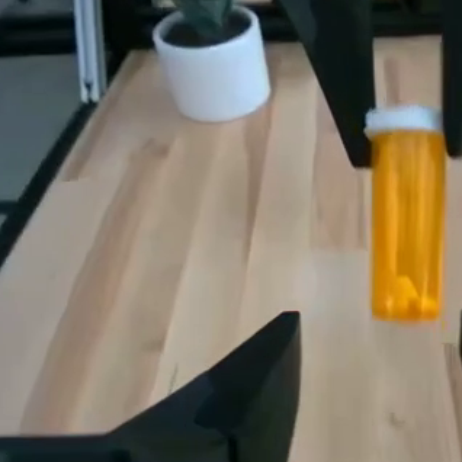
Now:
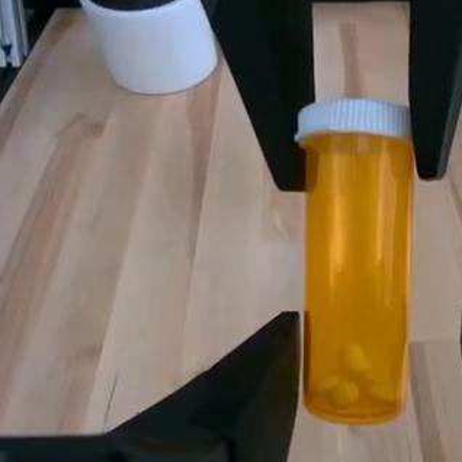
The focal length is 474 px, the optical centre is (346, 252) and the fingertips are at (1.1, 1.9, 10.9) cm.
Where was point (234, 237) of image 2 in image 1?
[284, 244]
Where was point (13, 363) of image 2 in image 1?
[87, 354]
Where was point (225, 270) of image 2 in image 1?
[275, 274]
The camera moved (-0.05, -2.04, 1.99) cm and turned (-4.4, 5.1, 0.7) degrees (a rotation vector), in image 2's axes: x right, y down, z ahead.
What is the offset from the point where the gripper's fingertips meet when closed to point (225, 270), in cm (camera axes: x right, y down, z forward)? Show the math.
Same point in image 1: (275, 274)
Lens distortion: small
Corrected for the turn = (275, 274) rotated by (4.4, -5.1, -0.7) degrees = (231, 239)
Disparity in y = 239 - 270 = -31 px
Pixels from centre = 239 - 252 = -13 px
Depth = (focal length * move down - pixels from centre * move ahead) / disparity = (474 * (-2.04) - (-13) * 1.99) / (-31) = (-966.96 - (-25.87)) / (-31) = -941.09 / (-31) = 30.4 cm
Right of the camera = (x - centre x) * depth / focal length = (225 - 346) * 30.4 / 474 = -7.8 cm
Down from the camera = (y - centre y) * depth / focal length = (270 - 252) * 30.4 / 474 = 1.2 cm
Offset = (right, down, depth) - fingertips = (-7.8, 1.2, 30.4) - (1.1, 1.9, 10.9) = (-8.9, -0.7, 19.5) cm
Would closing now pinch that exact spot? no
